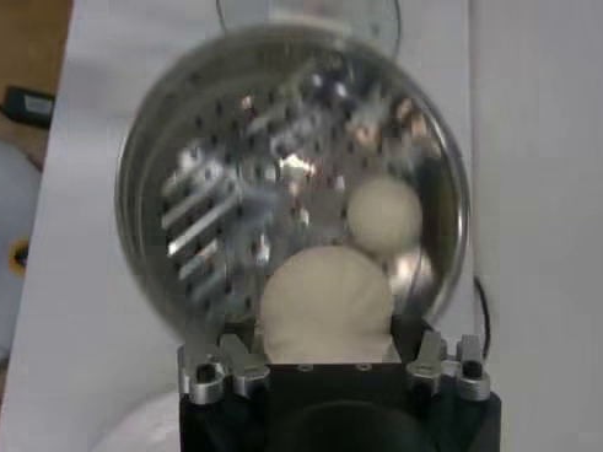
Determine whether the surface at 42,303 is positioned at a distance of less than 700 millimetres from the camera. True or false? True.
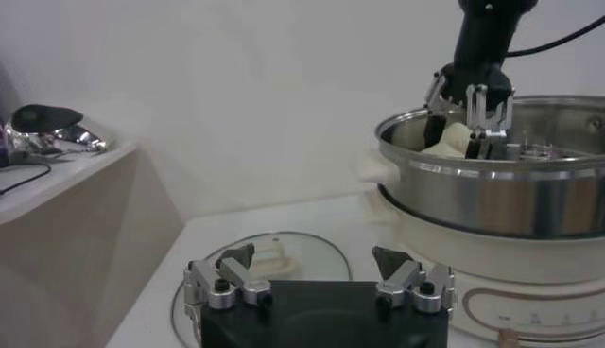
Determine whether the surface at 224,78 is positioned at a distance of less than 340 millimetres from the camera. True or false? False.
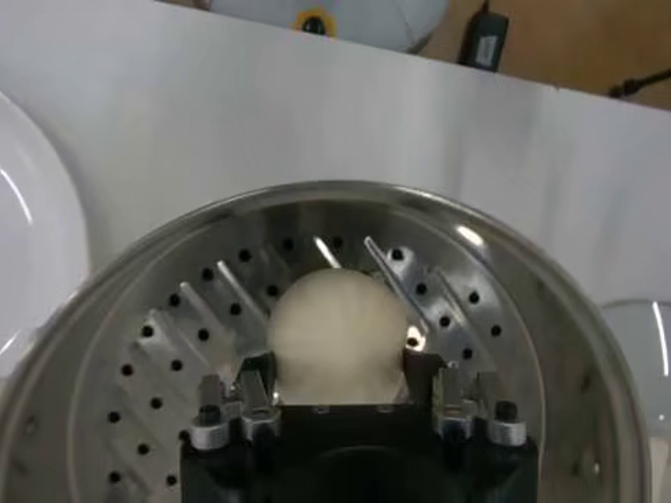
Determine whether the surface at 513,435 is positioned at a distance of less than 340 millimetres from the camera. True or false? True.
